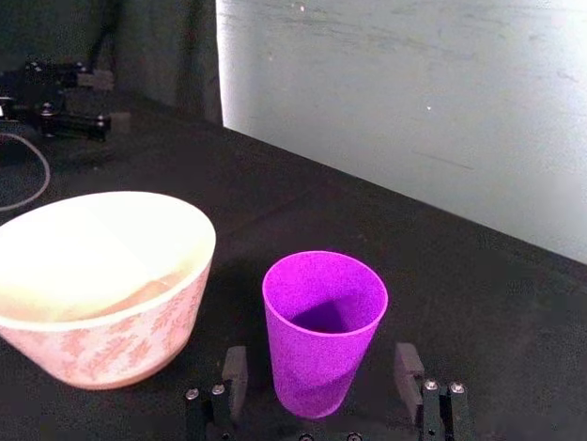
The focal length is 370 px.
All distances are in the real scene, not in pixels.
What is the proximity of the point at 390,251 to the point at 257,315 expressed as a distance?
15.4 cm

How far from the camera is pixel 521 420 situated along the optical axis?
23.6 centimetres

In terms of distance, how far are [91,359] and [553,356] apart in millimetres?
314

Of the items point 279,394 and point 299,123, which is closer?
point 279,394

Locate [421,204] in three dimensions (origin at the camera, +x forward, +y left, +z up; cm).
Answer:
(45.0, -15.6, 2.0)

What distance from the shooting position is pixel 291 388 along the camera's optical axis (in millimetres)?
205

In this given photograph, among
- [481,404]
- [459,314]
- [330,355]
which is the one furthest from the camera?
[459,314]

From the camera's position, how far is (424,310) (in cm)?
30.9

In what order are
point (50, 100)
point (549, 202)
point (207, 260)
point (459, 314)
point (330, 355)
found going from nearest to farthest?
point (330, 355), point (207, 260), point (459, 314), point (50, 100), point (549, 202)

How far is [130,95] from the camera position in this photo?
0.78 m

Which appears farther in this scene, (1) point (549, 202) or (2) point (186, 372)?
(1) point (549, 202)

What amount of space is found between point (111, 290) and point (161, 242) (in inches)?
1.99

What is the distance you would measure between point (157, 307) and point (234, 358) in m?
0.06

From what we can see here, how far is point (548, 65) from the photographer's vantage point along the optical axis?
56.5cm

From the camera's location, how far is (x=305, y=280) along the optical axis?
8.74 inches

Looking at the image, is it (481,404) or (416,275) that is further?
(416,275)

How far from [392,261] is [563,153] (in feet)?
1.46

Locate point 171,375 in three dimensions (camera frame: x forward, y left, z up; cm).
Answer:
(24.3, 8.1, -10.3)

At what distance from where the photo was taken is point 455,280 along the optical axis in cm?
34.1

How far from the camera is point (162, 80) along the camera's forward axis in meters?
0.90

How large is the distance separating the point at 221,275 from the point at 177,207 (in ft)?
0.28

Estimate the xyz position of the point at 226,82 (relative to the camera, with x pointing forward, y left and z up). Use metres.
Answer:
(1.020, 0.184, 0.382)

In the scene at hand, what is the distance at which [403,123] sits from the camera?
29.37 inches
